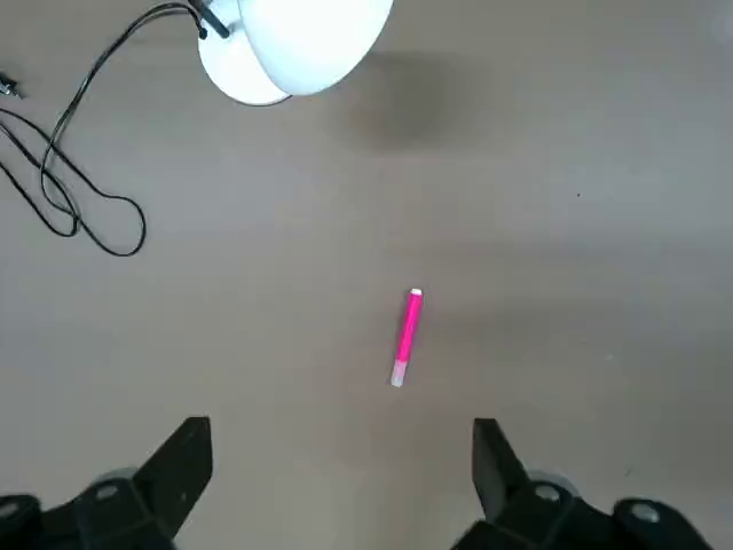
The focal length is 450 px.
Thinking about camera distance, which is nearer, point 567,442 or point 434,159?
point 434,159

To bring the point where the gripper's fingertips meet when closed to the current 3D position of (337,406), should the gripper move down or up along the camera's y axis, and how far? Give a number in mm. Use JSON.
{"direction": "down", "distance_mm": 119}

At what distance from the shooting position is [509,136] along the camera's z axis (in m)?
0.560

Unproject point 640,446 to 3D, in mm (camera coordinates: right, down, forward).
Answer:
(382, 231, 617)

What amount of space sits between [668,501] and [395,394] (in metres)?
0.424

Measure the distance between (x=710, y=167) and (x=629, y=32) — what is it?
201 mm

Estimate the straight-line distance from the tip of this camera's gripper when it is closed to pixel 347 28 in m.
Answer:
0.237

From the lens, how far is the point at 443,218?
572 mm

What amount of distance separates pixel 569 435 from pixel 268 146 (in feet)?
1.846

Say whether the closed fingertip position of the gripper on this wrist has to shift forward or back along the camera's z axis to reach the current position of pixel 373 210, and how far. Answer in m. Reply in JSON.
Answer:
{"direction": "forward", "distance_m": 0.415}

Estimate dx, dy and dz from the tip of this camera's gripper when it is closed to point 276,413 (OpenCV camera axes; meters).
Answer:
(-0.117, 0.129, 0.450)

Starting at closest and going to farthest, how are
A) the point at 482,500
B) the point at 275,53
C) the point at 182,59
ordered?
the point at 482,500 < the point at 275,53 < the point at 182,59

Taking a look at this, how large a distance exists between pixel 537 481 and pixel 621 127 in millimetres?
591

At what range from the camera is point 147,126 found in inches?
21.86

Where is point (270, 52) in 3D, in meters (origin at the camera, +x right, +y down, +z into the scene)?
(-0.064, -0.149, 0.287)

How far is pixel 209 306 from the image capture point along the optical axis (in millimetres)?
586

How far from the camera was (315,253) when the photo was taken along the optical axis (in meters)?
0.578

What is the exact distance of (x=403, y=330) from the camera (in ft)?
1.910

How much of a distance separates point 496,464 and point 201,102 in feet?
1.873

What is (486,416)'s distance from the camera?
608mm

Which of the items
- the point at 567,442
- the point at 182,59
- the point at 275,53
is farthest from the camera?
the point at 567,442

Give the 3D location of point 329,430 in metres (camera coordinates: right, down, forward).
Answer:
(-0.054, 0.205, 0.610)

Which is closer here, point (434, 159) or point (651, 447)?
point (434, 159)

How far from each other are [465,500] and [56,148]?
0.718 metres

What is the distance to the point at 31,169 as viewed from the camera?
560mm

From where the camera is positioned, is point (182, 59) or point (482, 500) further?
point (182, 59)

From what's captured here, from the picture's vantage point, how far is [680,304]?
23.24 inches
